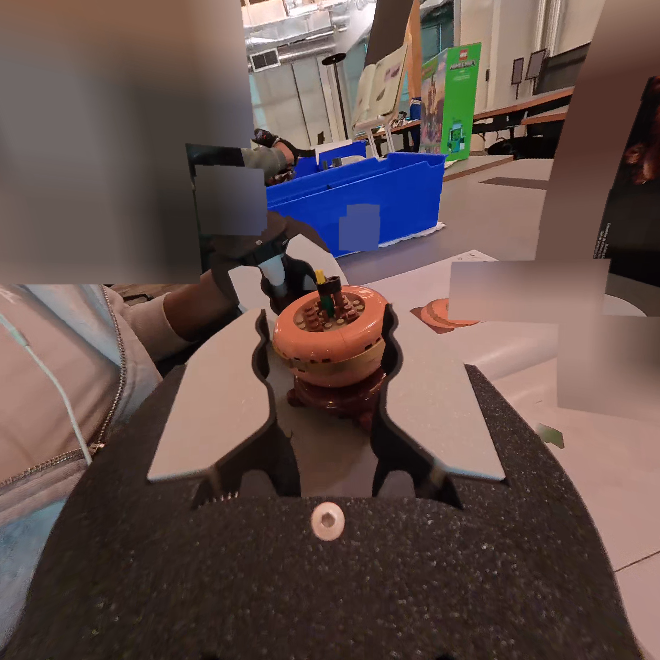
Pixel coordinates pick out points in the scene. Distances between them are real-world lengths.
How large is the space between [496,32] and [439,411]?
21.625ft

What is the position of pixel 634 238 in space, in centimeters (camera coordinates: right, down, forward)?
(25.8, -7.8, 23.5)

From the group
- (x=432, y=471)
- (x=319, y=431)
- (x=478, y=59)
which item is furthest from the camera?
(x=478, y=59)

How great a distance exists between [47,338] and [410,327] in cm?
24.9

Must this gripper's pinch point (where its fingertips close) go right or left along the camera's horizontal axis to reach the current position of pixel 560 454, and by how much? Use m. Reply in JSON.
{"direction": "right", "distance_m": 0.124}

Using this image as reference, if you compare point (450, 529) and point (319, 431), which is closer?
point (450, 529)

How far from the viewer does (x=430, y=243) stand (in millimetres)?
419

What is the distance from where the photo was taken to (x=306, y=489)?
16.4cm

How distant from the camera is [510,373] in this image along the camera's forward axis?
0.196m

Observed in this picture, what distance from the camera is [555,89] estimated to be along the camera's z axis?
232.6cm

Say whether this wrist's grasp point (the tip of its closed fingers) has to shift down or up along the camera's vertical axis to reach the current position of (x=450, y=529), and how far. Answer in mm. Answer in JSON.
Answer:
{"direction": "down", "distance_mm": 45}

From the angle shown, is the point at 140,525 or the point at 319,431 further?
the point at 319,431

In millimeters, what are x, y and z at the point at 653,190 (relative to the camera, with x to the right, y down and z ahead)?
(249, -107, 213)

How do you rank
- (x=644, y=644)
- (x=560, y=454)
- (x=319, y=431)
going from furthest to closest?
(x=319, y=431) > (x=560, y=454) > (x=644, y=644)

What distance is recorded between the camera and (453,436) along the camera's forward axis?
0.068 meters

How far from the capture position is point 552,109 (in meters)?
1.904

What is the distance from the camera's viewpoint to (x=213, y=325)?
0.385 m

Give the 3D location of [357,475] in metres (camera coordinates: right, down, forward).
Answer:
(0.016, 0.086, 0.163)

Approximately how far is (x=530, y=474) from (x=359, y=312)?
0.421ft

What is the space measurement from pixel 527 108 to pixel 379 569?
109.92 inches

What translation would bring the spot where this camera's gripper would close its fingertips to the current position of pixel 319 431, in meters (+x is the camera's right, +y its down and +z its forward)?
(-0.006, 0.082, 0.051)

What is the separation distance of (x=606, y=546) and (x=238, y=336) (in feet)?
0.570

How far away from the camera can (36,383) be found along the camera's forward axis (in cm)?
17.5

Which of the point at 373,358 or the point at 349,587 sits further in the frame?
the point at 373,358

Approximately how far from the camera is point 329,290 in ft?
0.558

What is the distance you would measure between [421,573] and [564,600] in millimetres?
23

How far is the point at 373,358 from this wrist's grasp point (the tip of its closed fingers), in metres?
0.042
